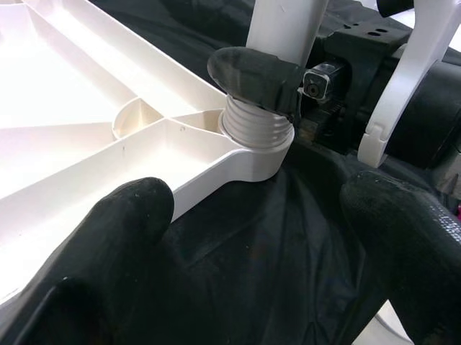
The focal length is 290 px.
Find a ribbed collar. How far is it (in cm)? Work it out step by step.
Pixel: (257, 129)
Edge pixels: (220, 115), (287, 140)
Size in the image = sqrt((287 - 220)**2 + (140 - 115)**2) = 72 px
Physical size ~ 4.8 cm
Depth = focal length * physical size / size in the image = 290 * 4.8 / 72 = 19.3 cm
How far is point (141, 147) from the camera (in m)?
0.182
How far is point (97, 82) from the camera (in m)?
0.230
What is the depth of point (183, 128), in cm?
18.9
